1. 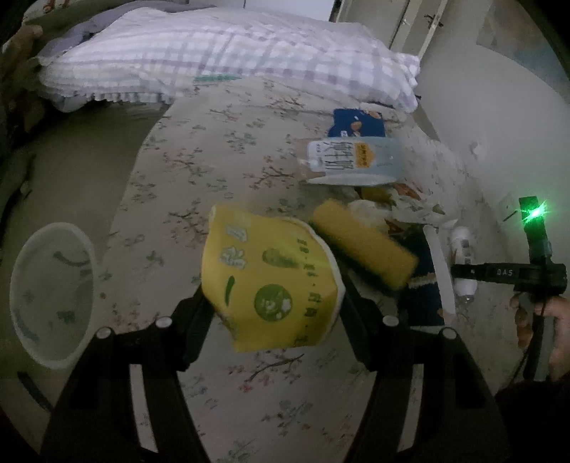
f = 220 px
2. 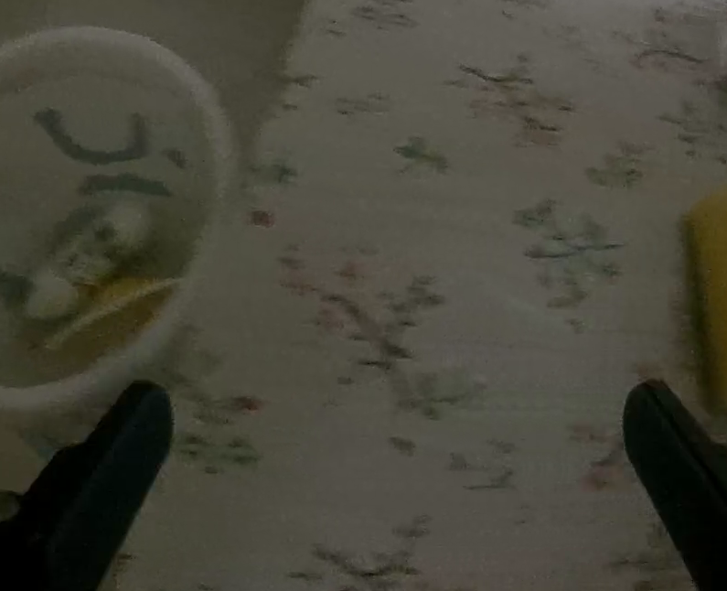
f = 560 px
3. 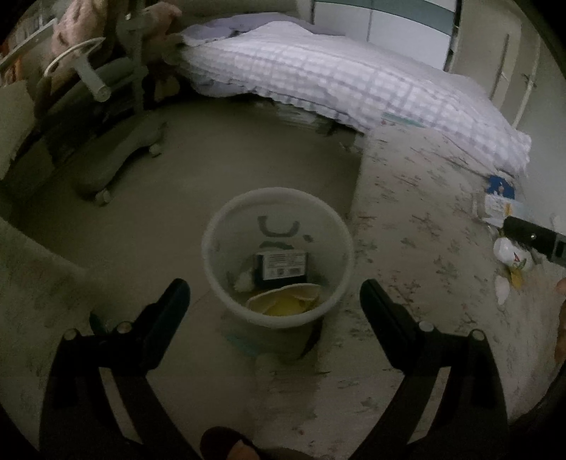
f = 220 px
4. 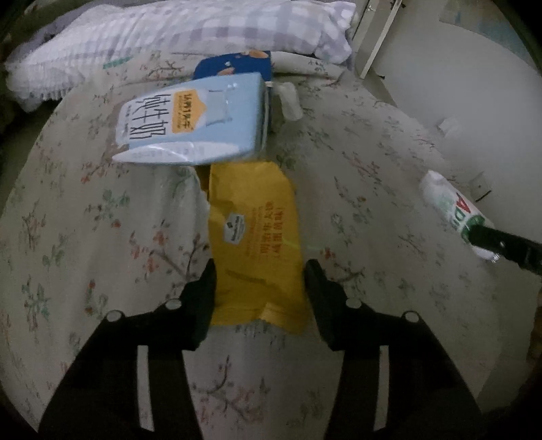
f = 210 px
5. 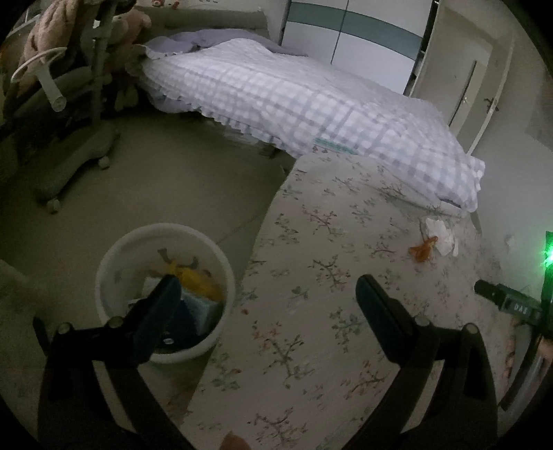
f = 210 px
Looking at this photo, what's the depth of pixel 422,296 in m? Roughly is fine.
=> 0.25
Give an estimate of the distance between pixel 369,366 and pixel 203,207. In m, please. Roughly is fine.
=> 0.66
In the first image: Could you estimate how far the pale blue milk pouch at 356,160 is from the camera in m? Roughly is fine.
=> 0.21
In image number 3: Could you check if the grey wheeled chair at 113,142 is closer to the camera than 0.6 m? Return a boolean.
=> False
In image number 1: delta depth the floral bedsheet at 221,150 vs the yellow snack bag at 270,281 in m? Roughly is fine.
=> 0.17
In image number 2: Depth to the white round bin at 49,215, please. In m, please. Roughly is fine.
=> 0.34
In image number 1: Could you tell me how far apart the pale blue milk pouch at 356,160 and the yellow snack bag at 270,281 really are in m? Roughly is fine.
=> 0.18
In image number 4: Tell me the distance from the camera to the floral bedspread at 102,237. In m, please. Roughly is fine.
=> 0.12
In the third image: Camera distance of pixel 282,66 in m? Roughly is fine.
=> 0.59
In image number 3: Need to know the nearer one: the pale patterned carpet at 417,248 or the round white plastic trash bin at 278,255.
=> pale patterned carpet
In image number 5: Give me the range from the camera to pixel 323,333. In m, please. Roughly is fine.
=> 0.21
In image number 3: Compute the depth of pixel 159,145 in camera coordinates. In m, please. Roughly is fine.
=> 0.84
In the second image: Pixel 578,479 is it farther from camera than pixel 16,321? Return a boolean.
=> False
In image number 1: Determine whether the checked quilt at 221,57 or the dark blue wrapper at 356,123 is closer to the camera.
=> dark blue wrapper
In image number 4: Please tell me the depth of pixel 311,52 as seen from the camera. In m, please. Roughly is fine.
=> 0.21
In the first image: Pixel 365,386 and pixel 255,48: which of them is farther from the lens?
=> pixel 255,48
